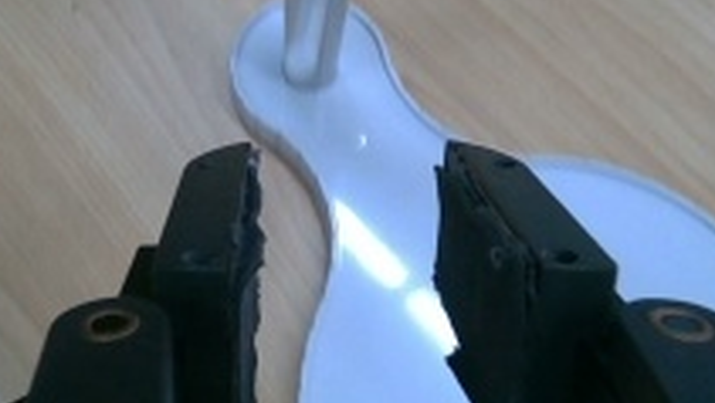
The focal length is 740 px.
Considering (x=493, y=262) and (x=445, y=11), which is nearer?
(x=493, y=262)

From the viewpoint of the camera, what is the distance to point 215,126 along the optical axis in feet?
0.890

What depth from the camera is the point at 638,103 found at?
290mm

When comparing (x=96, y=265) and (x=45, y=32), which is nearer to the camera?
(x=96, y=265)

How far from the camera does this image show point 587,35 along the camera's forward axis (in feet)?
0.972

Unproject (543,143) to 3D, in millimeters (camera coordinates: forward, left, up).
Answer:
(281, -68, 22)

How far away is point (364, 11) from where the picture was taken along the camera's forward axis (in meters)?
0.291

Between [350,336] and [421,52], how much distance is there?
115 mm

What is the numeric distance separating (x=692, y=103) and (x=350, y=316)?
157 millimetres

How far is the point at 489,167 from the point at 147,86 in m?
0.205

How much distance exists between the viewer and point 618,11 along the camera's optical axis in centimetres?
30.0

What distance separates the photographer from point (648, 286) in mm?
259

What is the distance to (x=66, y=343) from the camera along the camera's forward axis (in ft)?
0.218

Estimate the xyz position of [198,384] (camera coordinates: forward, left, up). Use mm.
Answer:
(78, 17, -19)

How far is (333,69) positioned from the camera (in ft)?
0.869

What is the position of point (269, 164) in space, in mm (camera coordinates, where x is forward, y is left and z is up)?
(269, 33, 14)

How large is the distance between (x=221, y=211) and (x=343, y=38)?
0.647 ft

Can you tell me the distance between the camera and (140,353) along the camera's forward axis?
0.066 m

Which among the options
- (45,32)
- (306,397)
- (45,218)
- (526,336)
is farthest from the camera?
(45,32)

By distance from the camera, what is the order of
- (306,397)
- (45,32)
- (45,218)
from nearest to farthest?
(306,397), (45,218), (45,32)

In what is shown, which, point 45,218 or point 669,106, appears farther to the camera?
point 669,106

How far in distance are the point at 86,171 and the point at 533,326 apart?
0.220 m

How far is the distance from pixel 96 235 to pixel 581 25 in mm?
203
